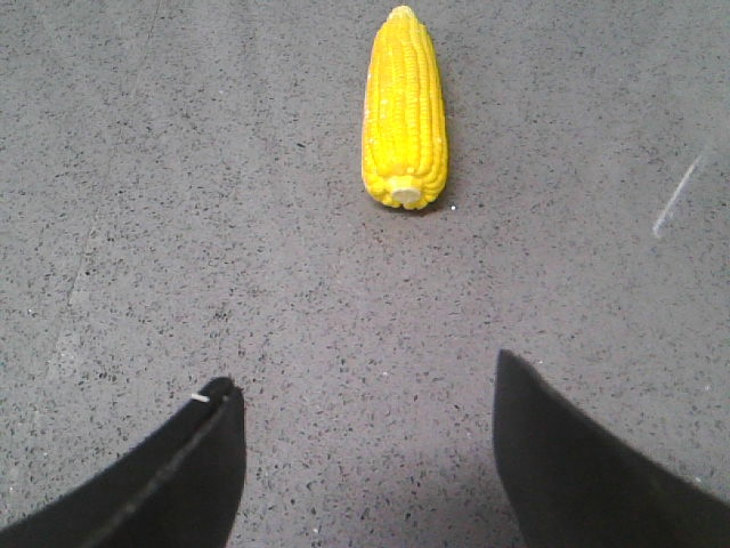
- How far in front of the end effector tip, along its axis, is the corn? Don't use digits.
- twenty-four centimetres
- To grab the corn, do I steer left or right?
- right
